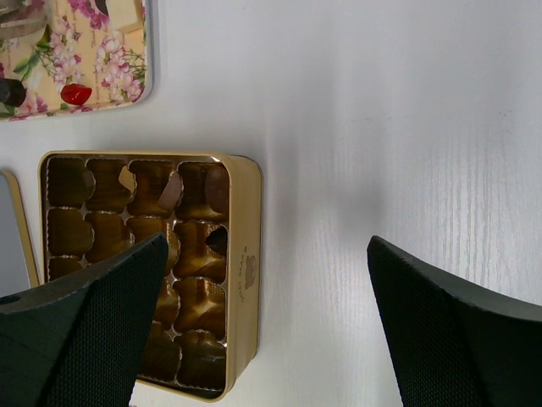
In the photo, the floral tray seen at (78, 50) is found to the left of the gripper.
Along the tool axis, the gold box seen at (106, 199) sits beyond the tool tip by 9.8 centimeters.
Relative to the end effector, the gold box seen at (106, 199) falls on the left.
